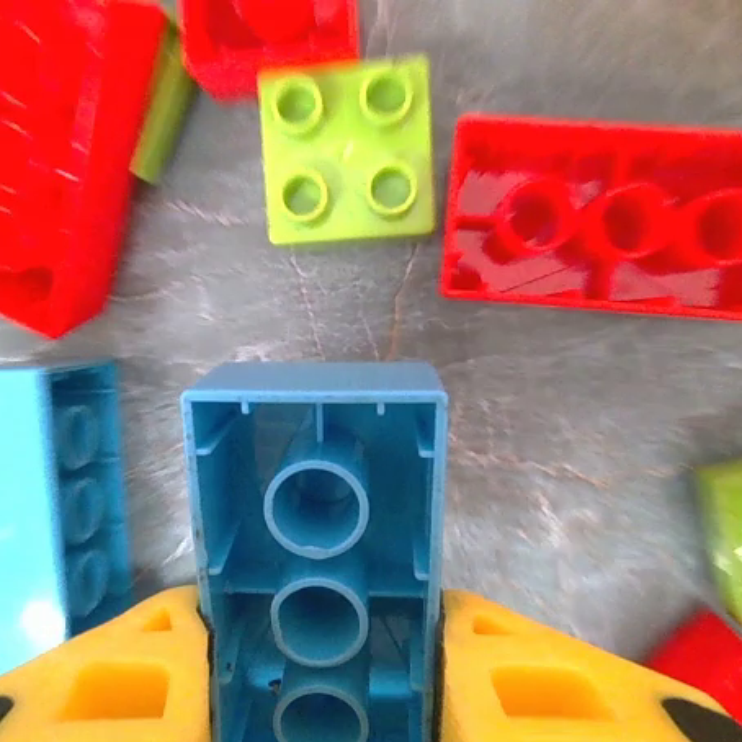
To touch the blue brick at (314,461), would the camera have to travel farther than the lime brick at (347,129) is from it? No.
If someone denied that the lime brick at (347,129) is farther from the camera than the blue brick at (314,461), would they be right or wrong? Wrong.
